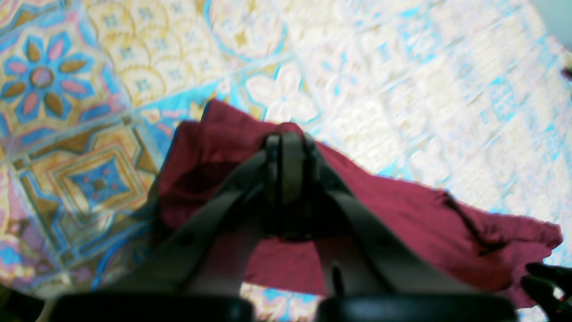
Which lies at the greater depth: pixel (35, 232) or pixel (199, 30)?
pixel (199, 30)
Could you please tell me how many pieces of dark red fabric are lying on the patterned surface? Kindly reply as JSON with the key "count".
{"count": 1}
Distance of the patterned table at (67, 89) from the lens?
18.3 centimetres
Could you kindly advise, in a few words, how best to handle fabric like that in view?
Pinch an edge gently and lift slowly.
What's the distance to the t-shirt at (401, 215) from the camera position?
31.0 centimetres
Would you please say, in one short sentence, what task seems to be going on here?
The robot seems to be handling a crumpled cloth, perhaps to fold or straighten it.
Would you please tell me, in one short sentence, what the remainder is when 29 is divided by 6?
The remainder is 5.
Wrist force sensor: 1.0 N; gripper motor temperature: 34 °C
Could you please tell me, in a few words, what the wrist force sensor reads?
It reads 1.0 N.
